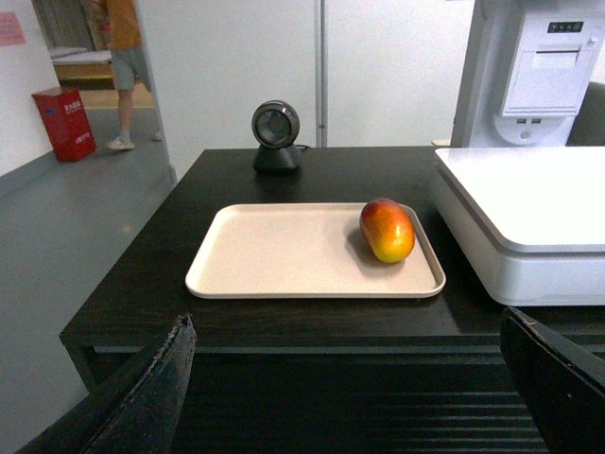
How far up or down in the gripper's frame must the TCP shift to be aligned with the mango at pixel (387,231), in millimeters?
In the gripper frame, the vertical correction needed to align with the mango at pixel (387,231) is 159 mm down.

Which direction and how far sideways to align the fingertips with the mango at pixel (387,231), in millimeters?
Roughly 83 mm right for the mango at pixel (387,231).

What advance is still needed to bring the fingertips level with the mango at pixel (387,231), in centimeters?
32.0 cm.

